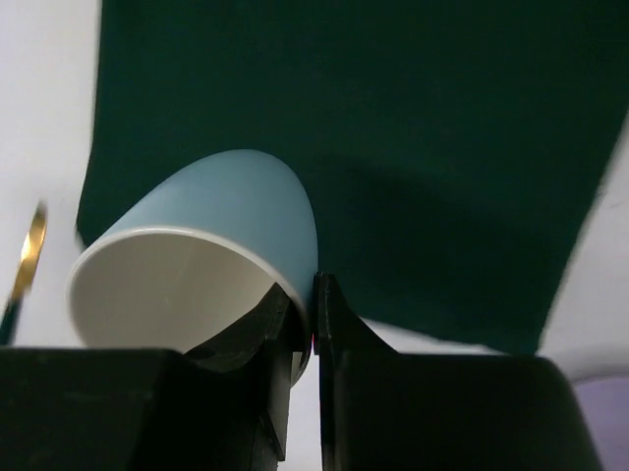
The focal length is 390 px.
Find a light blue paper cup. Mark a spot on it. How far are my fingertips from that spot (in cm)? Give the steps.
Where the fingertips would meet: at (308, 282), depth ≈ 14.9 cm
Light blue paper cup: at (226, 230), depth ≈ 11.6 cm
Forward = object depth - fingertip depth = 11.6 - 14.9 = -3.3 cm
Right of the fingertips ≈ -2.3 cm
Down from the fingertips ≈ -2.0 cm
Straight-line distance = √(forward² + right² + down²) = √((-3.3)² + (-2.3)² + (-2.0)²) = 4.5 cm
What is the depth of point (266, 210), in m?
0.138
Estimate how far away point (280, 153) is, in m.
0.357
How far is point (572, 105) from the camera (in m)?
0.308
